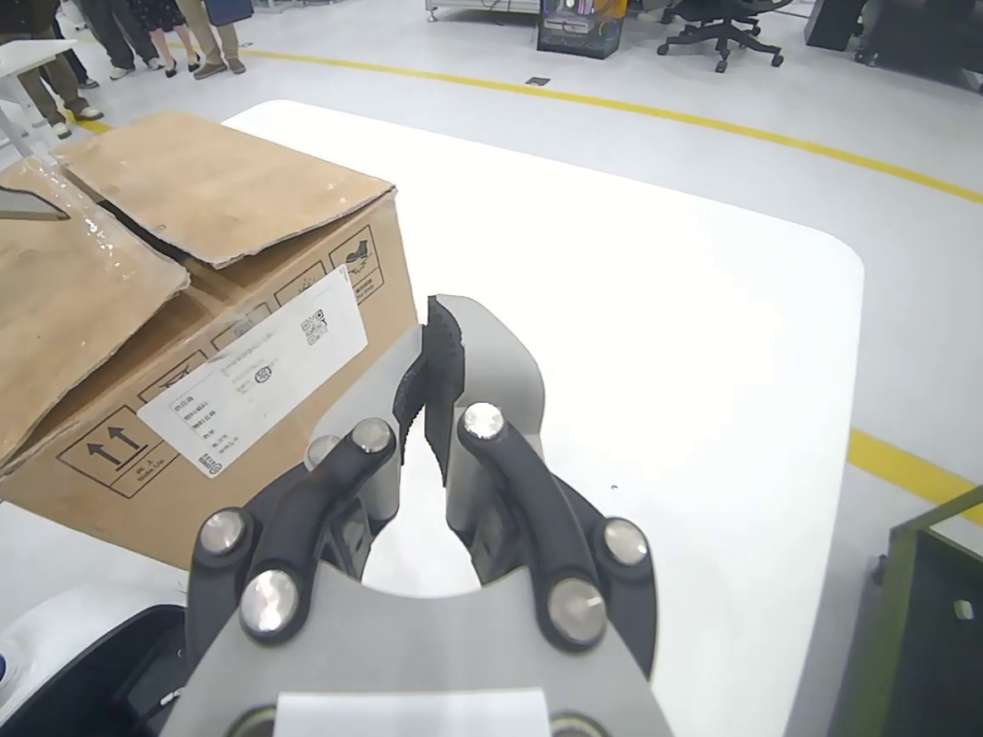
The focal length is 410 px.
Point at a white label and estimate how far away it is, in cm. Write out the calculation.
Pixel: (212, 416)
Endpoints: (173, 446), (359, 311)
Size in the image = √((359 - 173)² + (446 - 311)²) = 230 px
Real size ≈ 12.7 cm
Depth = focal length × real size / size in the image = 410 × 12.7 / 230 = 22.6 cm
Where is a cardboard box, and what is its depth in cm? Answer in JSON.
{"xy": [125, 391], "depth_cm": 17.5}
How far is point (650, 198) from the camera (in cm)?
47.5
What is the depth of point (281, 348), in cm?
23.4
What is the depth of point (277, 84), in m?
2.626
